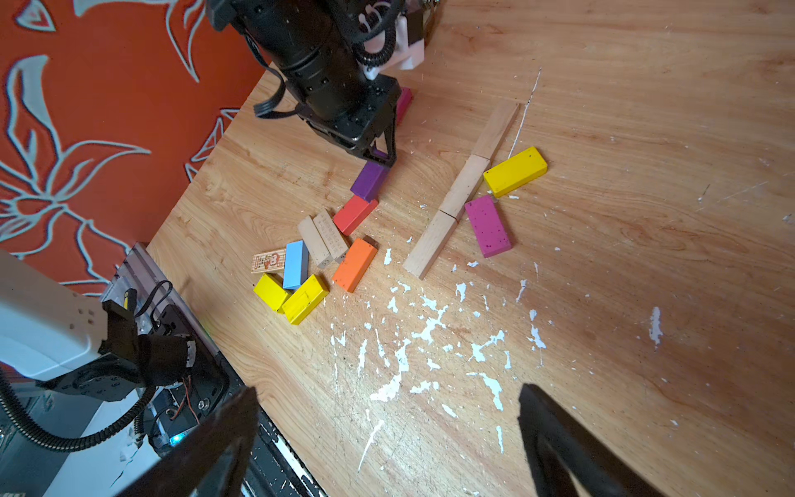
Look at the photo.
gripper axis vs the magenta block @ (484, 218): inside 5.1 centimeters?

Nope.

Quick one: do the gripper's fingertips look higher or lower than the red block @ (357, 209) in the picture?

Lower.

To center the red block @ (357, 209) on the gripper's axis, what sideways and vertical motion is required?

4.5 centimeters to the left, 4.0 centimeters down.

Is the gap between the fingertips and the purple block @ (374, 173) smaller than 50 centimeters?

Yep.

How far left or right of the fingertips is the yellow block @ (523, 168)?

14.5 centimeters to the right.

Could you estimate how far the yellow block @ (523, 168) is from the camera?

~30.5 centimeters.

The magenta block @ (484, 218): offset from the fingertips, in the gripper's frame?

10.1 centimeters to the right, 2.5 centimeters down, 21.9 centimeters forward.

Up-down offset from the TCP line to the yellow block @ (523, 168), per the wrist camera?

1.9 centimeters up.

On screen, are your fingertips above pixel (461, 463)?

Yep.

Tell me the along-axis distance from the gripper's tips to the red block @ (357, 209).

~28.4 centimeters.

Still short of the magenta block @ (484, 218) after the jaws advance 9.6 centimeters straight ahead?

Yep.

